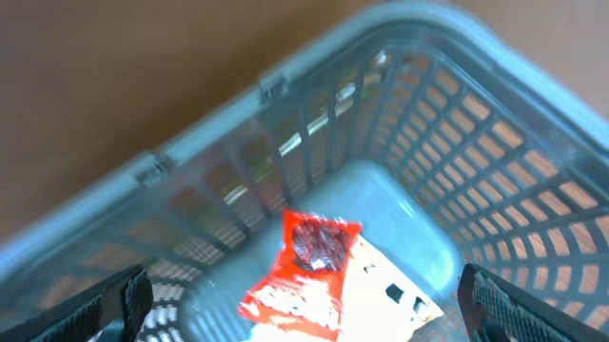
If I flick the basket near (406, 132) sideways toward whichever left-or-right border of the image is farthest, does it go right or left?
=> Left.
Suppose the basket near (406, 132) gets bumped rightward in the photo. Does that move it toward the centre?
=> No.
